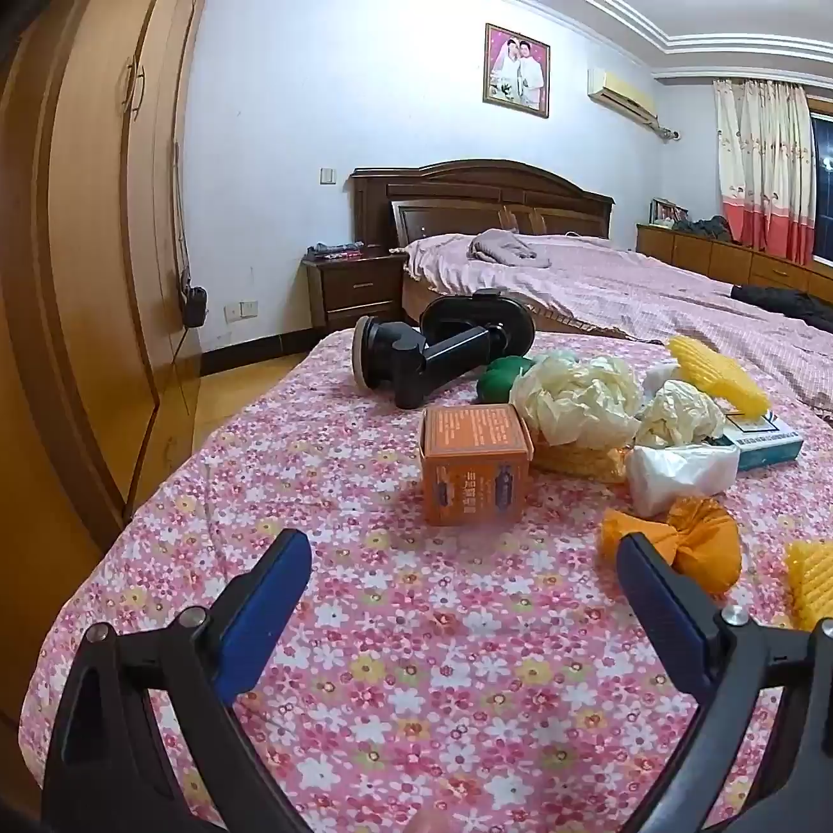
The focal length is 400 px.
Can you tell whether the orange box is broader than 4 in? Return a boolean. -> false
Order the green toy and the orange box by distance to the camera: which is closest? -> the orange box
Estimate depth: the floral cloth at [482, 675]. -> 4.8 in
